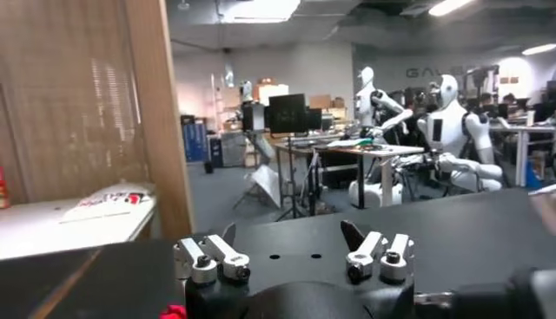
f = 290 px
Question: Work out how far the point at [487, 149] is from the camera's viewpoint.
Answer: Estimated at 71.7 in.

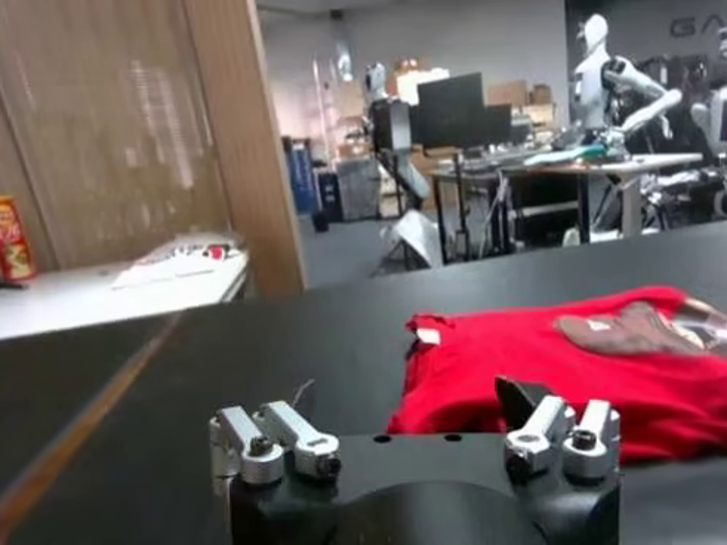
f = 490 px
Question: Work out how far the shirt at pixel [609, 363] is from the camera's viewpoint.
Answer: Estimated at 13.2 in.

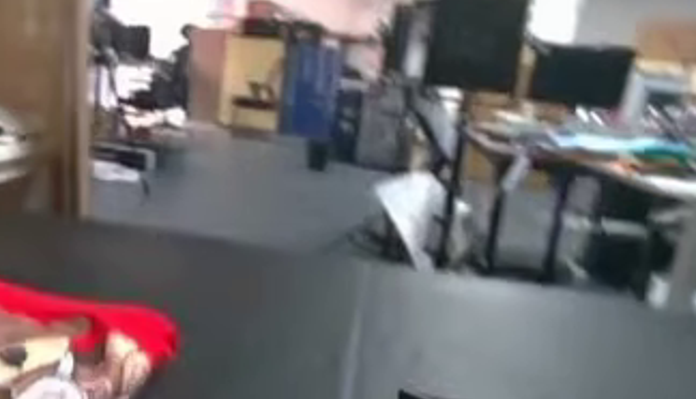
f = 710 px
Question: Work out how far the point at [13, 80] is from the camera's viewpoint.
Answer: Estimated at 60.1 in.

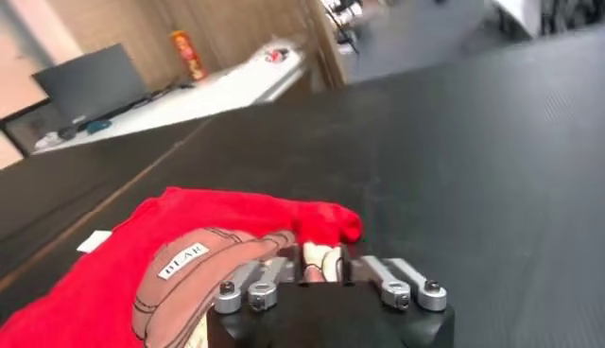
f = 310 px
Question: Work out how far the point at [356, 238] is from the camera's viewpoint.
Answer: Estimated at 10.2 in.

